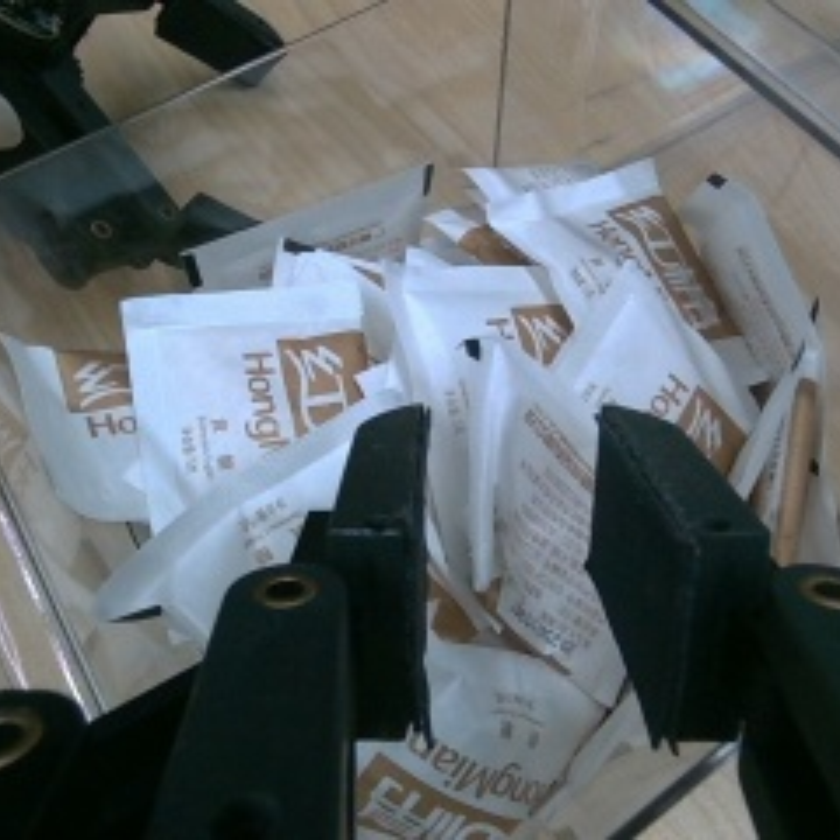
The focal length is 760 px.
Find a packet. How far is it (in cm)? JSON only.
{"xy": [250, 358], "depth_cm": 15.7}
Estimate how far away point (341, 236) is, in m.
0.194
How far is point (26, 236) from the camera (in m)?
0.153
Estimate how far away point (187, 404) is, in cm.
15.0
